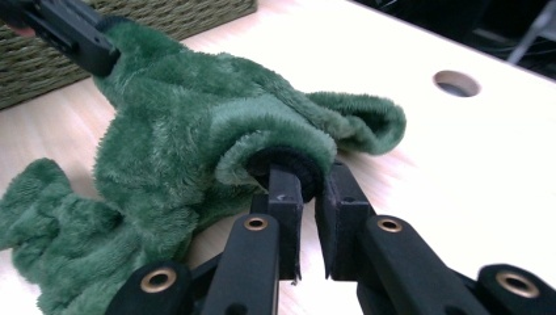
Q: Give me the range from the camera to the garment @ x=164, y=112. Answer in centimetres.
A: 11.6 cm
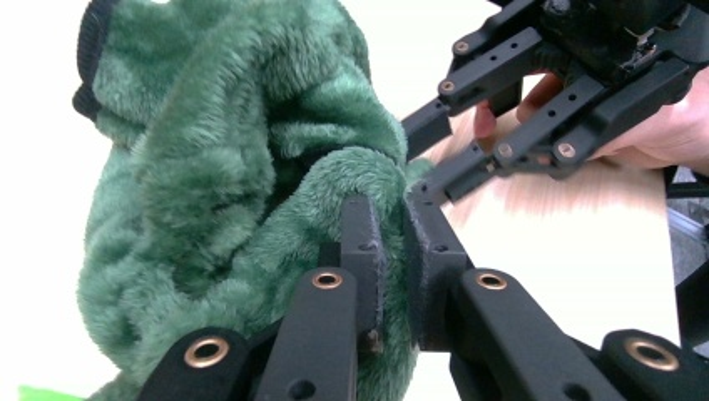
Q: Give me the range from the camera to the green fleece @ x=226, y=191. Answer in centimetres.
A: 9.8 cm
